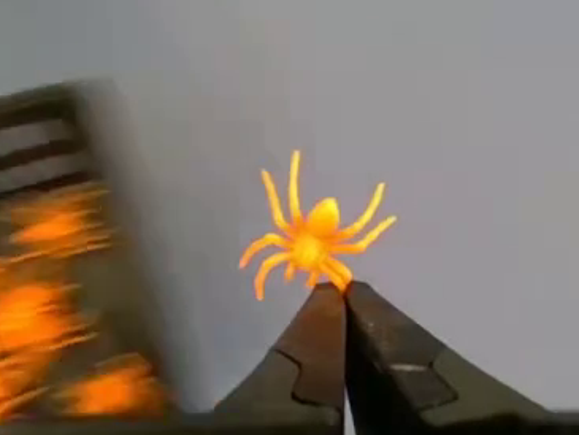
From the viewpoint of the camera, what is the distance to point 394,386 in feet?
0.222

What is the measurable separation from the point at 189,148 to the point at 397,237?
0.089 meters

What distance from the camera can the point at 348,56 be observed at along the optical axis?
0.213 m

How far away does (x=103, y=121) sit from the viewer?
0.196m

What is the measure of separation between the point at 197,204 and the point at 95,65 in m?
0.066

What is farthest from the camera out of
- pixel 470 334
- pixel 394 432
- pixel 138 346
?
pixel 470 334

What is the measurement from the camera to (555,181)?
218 mm

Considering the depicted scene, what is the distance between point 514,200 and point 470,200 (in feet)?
0.065

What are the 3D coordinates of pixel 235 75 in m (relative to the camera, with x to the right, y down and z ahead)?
(-0.021, -0.057, 0.206)

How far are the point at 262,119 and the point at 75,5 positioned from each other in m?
0.085

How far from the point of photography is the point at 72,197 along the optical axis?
0.600 ft

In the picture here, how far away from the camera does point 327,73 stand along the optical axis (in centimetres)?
21.1

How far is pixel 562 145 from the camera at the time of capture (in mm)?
221

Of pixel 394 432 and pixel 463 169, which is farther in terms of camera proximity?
pixel 463 169

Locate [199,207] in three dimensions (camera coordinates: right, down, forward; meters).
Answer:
(-0.034, -0.004, 0.197)

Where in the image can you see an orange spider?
(314, 240)

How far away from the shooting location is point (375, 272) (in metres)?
0.202

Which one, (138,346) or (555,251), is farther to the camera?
(555,251)
